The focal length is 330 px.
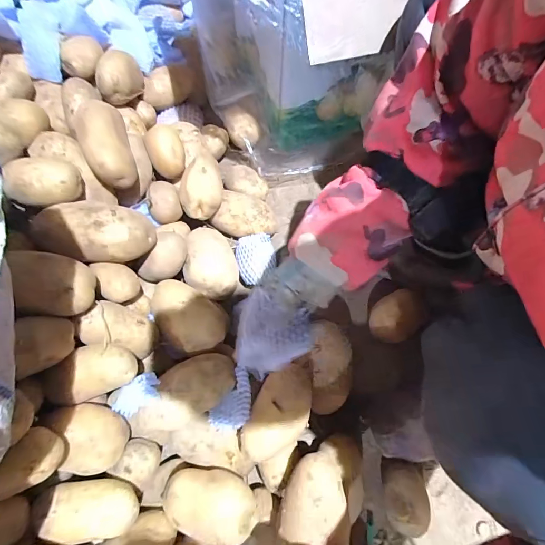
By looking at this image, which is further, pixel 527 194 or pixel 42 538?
pixel 42 538

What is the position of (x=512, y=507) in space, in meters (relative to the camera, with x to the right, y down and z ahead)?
(0.136, 0.133, 0.187)

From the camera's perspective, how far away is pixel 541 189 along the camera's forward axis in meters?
0.162

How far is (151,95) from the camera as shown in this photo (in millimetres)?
656

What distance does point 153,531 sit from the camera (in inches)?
15.72

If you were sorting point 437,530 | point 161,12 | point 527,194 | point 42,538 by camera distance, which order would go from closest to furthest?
point 527,194 → point 42,538 → point 437,530 → point 161,12

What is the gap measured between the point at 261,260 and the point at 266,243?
0.032m

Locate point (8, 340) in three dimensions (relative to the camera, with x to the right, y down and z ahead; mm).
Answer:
(-194, 50, 243)

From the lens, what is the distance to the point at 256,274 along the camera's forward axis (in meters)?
0.566

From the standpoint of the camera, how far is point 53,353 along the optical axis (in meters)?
0.366

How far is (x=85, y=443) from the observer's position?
0.383 meters

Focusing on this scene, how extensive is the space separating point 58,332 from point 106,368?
66 mm

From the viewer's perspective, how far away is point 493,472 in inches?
7.40

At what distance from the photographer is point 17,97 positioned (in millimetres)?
498

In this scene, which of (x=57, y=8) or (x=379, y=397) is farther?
(x=57, y=8)

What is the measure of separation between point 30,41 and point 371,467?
34.05 inches

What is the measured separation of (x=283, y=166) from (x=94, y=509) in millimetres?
645

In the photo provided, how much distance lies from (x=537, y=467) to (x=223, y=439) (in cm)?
36.1

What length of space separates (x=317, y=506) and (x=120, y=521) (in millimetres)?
228

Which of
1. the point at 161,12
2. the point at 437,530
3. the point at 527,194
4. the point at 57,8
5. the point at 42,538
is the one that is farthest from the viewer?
the point at 161,12

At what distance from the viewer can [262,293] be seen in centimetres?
38.5

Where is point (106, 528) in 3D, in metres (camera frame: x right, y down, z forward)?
(-0.190, 0.293, 0.378)
